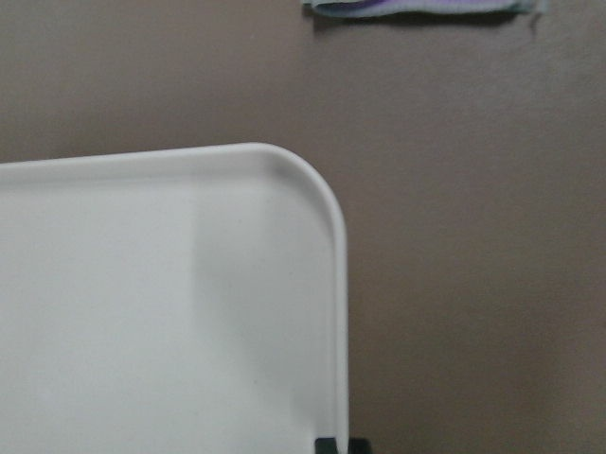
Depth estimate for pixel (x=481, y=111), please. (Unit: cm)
22.1
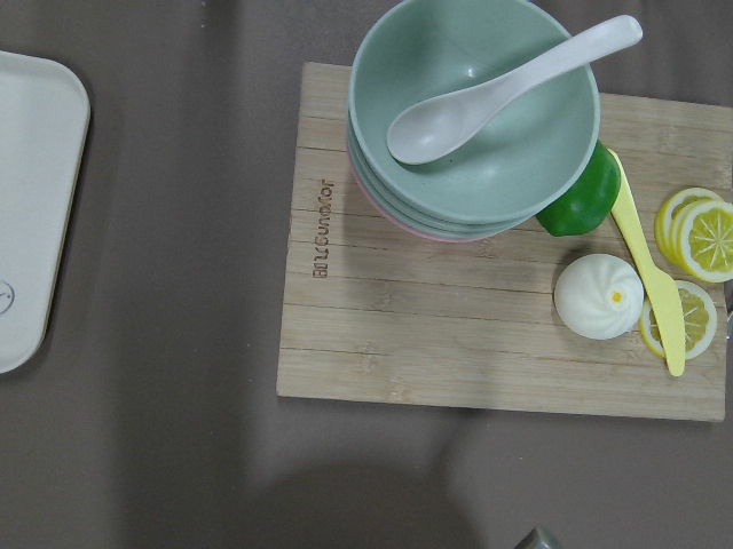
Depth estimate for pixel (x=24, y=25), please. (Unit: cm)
37.8
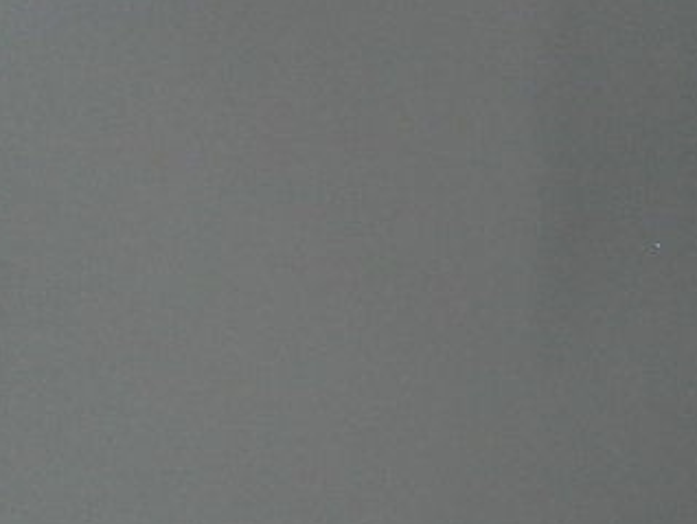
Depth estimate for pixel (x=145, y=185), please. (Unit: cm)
31.5
